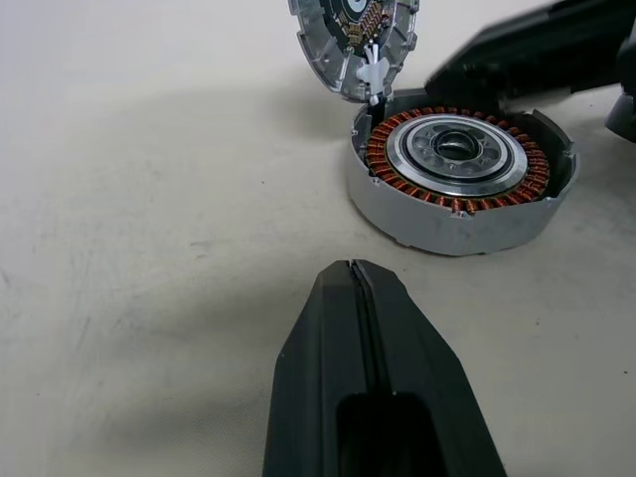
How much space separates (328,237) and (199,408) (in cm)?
8.2

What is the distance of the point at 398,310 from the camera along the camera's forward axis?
0.073m

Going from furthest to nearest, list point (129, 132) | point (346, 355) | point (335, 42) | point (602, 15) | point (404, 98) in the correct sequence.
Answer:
point (129, 132), point (404, 98), point (335, 42), point (602, 15), point (346, 355)

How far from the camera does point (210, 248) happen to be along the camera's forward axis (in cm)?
16.1

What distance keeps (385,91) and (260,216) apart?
0.281 feet

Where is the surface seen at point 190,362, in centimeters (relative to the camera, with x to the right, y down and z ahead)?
(-4.2, 4.1, 12.8)

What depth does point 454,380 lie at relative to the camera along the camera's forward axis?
0.064 metres

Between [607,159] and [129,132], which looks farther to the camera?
[129,132]

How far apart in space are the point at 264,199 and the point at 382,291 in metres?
0.114

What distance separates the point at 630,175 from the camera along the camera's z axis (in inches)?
7.42

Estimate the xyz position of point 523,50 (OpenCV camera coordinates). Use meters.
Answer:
(0.072, -0.066, 0.135)

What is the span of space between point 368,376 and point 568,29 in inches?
5.28

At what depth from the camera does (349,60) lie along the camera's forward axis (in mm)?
169

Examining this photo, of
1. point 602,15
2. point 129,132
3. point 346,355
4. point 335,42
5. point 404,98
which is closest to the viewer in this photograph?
point 346,355

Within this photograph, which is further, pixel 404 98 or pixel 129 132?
pixel 129 132

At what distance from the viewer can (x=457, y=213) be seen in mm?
138

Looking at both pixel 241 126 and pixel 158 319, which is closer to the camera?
pixel 158 319

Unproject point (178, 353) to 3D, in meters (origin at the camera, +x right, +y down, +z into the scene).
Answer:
(-0.047, 0.039, 0.130)

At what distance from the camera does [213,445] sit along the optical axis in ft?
0.364

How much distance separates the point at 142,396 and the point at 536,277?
5.73 inches

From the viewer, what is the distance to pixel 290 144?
0.211 meters

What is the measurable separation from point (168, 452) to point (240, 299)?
0.054 meters

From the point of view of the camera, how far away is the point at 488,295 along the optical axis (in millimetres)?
144
